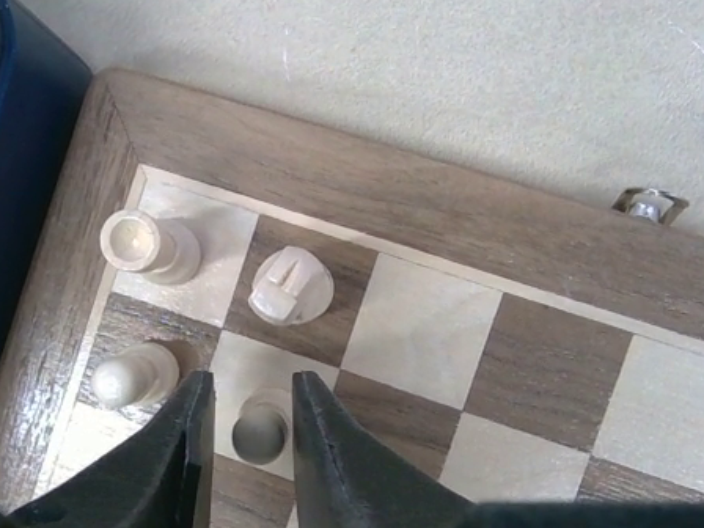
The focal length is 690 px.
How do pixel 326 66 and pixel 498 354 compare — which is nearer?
pixel 498 354

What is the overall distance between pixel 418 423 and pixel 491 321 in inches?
1.16

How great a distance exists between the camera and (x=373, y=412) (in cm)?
16.5

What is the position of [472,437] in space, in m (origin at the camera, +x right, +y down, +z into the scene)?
(0.028, 0.041, 0.164)

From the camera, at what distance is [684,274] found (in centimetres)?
16.6

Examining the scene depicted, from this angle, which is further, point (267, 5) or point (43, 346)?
point (267, 5)

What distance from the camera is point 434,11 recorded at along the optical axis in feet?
0.649

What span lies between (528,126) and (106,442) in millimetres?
140

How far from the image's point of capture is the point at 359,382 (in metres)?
0.165

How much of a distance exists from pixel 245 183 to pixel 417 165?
4.2cm

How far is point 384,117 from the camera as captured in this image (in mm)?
196

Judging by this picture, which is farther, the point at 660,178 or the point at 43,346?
the point at 660,178

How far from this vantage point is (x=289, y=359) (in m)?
0.166

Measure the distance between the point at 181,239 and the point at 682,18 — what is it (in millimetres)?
144

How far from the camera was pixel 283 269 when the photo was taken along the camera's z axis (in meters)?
0.130

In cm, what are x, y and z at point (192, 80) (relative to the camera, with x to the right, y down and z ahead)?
(-4.6, -5.3, 19.7)

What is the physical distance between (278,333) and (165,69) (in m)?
0.088

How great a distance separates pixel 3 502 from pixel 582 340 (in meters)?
0.150

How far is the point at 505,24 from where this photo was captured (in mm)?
197

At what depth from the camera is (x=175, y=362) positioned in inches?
6.40

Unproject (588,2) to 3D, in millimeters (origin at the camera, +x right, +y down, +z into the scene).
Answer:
(62, -69, 197)
